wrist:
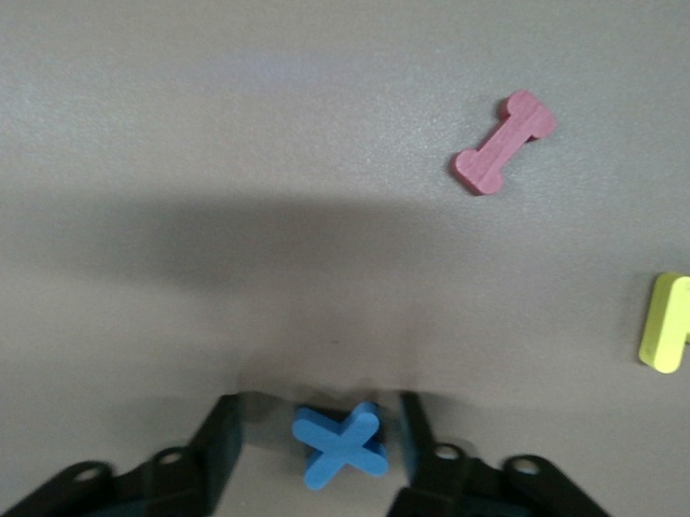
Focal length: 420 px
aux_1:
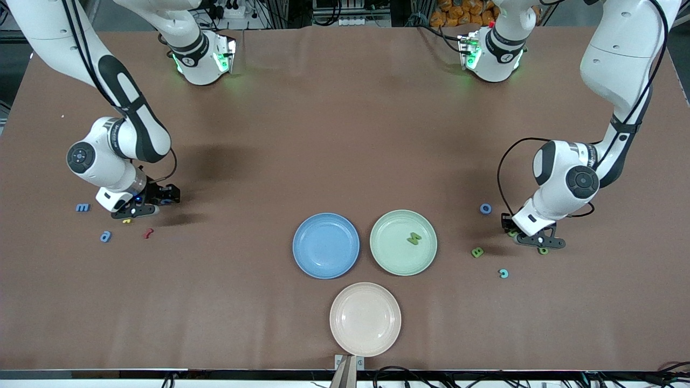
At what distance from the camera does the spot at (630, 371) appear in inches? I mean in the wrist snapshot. Roughly 5.7 inches.
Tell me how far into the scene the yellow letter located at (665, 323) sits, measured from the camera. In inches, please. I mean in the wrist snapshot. The depth is 5.4 inches.
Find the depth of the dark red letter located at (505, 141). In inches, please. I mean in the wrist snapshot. I'd estimate 5.1 inches.
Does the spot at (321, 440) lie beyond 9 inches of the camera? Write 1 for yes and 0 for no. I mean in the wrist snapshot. 0
